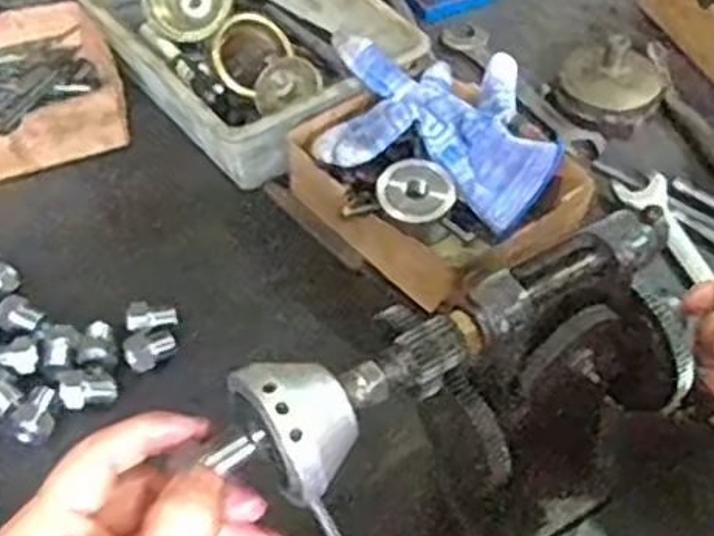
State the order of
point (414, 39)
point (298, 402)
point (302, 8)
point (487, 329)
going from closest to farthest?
point (298, 402) → point (487, 329) → point (414, 39) → point (302, 8)

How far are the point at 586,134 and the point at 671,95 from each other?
8.1cm

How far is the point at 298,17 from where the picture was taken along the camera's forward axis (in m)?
0.757

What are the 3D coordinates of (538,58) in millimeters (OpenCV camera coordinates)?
(147, -169, 779)

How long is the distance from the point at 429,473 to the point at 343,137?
0.230 meters

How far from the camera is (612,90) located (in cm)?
70.0

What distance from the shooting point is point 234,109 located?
698 millimetres

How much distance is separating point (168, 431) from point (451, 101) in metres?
0.374

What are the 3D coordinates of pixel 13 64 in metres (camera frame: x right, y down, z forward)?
(-0.256, -0.151, 0.704)

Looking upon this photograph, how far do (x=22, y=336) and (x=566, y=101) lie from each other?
16.68 inches

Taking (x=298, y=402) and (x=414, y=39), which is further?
(x=414, y=39)

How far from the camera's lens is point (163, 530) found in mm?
275

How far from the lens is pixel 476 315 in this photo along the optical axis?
0.366m

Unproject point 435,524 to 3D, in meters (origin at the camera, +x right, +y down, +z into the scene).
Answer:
(0.041, 0.133, 0.478)

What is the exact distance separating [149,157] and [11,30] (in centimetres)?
14.4

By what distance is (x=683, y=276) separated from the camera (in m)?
0.616

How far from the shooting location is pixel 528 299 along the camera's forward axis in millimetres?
372

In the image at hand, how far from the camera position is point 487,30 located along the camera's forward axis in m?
0.791

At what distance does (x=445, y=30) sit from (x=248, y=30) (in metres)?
0.181

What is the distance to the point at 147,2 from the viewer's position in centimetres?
74.6

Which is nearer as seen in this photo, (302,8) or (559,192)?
(559,192)

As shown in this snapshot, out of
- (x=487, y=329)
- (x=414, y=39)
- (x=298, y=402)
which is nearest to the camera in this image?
(x=298, y=402)
